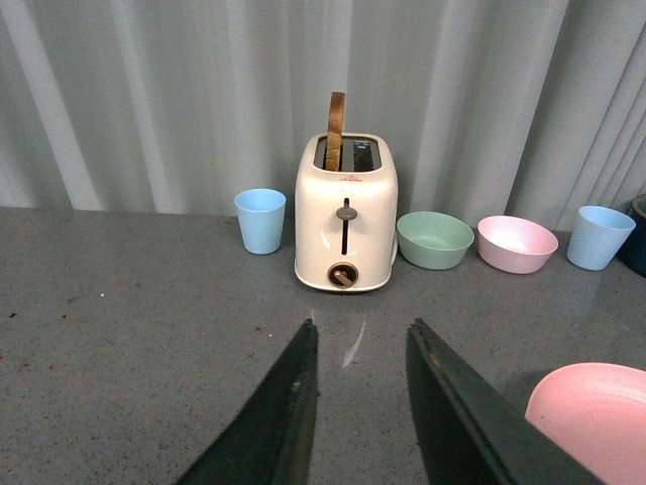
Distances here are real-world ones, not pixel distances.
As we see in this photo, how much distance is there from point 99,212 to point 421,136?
59.5 cm

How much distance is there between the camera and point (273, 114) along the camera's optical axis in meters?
0.659

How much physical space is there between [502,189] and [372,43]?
320 mm

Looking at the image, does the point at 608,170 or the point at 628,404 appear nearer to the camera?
the point at 628,404

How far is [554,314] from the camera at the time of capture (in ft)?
1.776

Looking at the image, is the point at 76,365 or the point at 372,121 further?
the point at 372,121

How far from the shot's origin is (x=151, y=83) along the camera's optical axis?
616mm

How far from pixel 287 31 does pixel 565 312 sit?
1.865 ft

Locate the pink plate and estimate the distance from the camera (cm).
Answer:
[597,418], 39.6 cm

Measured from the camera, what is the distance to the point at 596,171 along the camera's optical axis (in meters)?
0.652

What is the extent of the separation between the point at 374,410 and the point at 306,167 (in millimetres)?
300

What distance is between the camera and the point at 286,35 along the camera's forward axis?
1.989 feet

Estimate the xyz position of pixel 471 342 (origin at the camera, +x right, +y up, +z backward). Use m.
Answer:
(0.183, -0.115, -0.493)

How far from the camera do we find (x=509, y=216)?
69.2 cm

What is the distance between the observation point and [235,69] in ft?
1.934

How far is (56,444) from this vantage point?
0.363 m

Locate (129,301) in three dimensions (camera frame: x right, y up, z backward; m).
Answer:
(-0.258, -0.071, -0.536)
